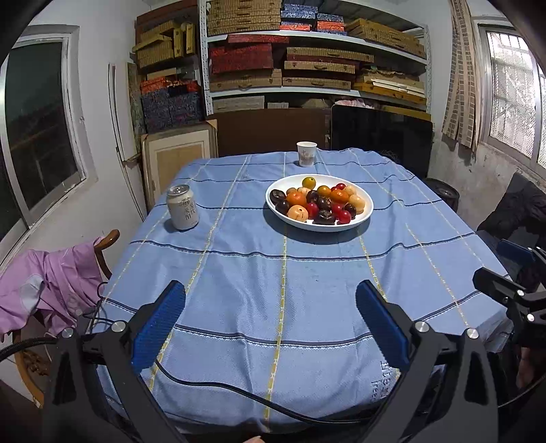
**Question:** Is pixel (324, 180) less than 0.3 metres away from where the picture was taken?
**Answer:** Nope.

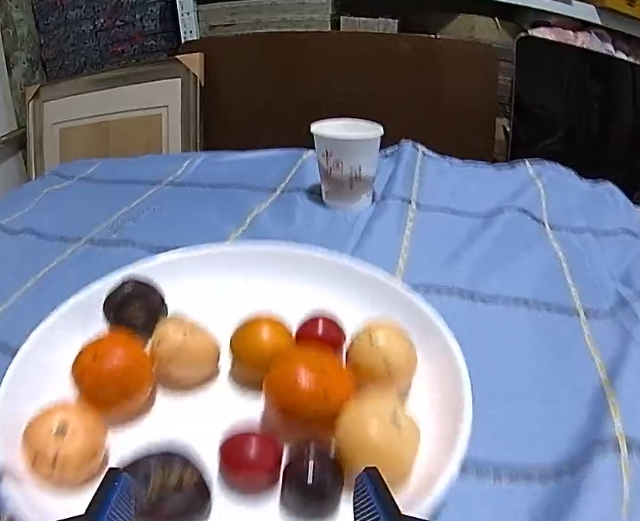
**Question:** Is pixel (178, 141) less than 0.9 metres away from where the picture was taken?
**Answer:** Nope.

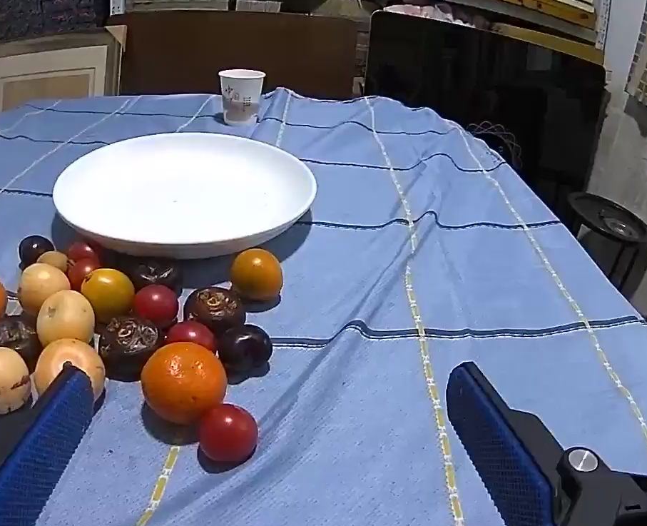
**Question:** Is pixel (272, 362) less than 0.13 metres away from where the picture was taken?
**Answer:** Nope.

